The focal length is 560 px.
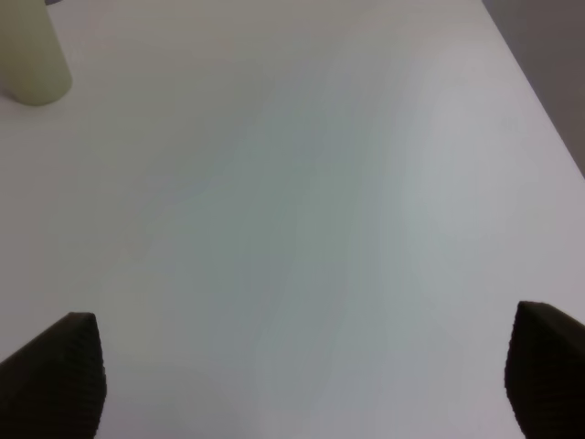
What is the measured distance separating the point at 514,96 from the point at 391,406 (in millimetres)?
331

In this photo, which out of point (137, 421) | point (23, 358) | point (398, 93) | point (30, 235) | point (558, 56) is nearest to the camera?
point (23, 358)

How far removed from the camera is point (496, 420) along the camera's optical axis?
1.132 ft

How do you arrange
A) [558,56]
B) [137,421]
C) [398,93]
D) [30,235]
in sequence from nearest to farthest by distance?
[137,421], [30,235], [398,93], [558,56]

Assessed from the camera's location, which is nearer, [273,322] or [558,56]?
[273,322]

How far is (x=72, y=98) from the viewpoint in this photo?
51.8 centimetres

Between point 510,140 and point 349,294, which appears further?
point 510,140

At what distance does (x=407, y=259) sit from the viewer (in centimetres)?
41.6

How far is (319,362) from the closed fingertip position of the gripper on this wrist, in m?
0.253

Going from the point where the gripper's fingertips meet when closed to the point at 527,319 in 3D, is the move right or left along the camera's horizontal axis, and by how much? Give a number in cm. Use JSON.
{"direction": "right", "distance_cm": 4.5}

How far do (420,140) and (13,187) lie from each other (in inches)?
13.49

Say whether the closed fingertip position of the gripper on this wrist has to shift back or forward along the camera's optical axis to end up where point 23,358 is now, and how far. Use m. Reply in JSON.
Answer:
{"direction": "back", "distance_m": 0.025}

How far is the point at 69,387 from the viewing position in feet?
0.331

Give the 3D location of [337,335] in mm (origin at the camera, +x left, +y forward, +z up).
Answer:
(-29, 377, -78)

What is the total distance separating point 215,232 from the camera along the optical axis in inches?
16.84

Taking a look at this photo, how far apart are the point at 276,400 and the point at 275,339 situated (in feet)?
0.133

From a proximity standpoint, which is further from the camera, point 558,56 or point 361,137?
point 558,56

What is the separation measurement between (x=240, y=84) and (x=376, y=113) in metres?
0.133

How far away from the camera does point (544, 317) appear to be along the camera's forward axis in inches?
4.34

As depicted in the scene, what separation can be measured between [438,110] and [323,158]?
0.126 metres

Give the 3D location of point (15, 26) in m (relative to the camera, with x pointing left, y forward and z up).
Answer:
(0.218, 0.441, 0.152)

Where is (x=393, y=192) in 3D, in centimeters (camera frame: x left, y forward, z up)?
(-8.1, 45.5, 2.3)

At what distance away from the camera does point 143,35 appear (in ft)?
1.904

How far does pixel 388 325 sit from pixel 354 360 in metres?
0.036

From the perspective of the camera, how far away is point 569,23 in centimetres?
82.4

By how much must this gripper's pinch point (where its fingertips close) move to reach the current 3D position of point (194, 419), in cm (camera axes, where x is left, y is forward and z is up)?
(6.3, 22.1, -9.1)

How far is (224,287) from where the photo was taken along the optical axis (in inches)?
15.67
